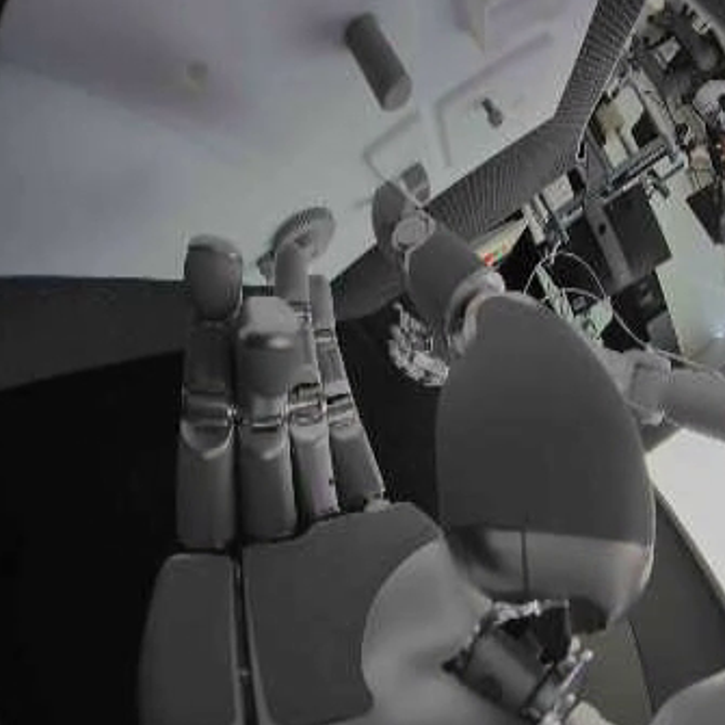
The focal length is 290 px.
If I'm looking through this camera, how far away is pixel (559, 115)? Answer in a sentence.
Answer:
It's about 27.4 cm away.
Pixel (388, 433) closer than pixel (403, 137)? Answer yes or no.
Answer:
no
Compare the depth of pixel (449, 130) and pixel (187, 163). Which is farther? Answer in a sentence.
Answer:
That's pixel (449, 130).
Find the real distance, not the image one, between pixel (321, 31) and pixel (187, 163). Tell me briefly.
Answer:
8.7 cm or so.
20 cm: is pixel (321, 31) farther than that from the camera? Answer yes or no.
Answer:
no
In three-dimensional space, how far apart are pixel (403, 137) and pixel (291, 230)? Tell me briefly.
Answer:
11.2 cm or so.
